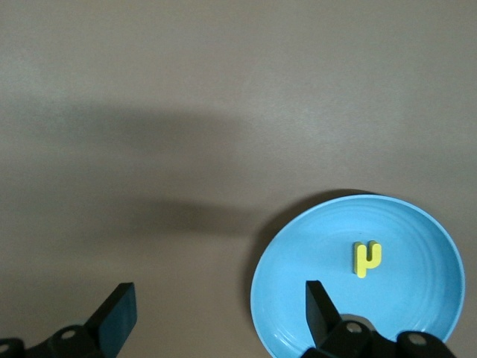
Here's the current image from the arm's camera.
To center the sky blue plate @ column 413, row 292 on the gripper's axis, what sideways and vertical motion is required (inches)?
7.2 right / 2.5 down

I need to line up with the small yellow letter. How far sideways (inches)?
5.1 right

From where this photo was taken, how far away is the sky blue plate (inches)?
11.1

